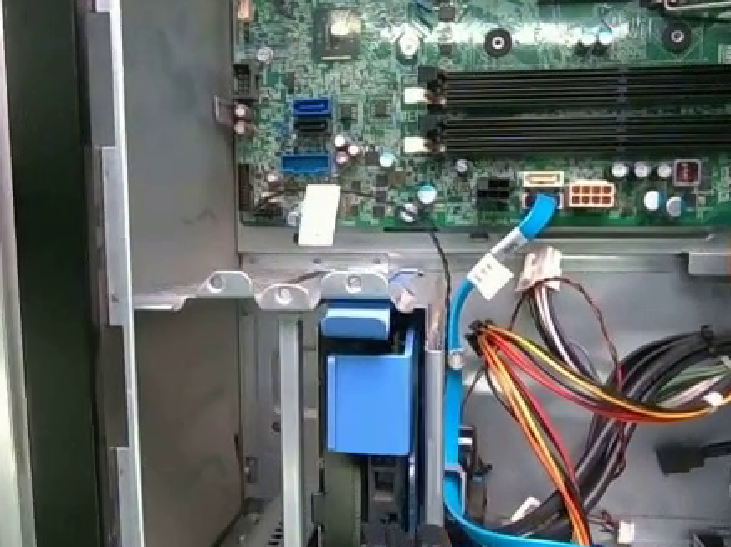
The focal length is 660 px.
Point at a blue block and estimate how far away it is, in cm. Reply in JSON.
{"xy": [370, 390], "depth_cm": 17.2}
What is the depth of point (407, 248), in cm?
31.6
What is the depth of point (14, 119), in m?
0.159
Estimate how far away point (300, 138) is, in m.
0.308
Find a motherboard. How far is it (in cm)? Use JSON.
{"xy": [455, 56], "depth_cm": 29.5}
